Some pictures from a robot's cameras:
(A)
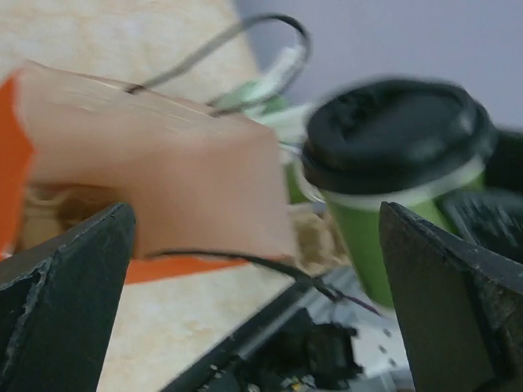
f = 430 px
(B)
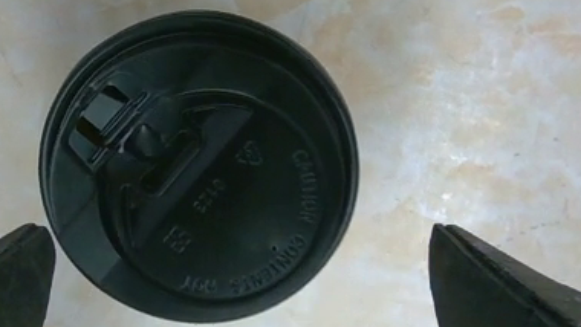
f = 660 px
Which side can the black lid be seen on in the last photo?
left
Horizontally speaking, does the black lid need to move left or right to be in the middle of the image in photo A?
left
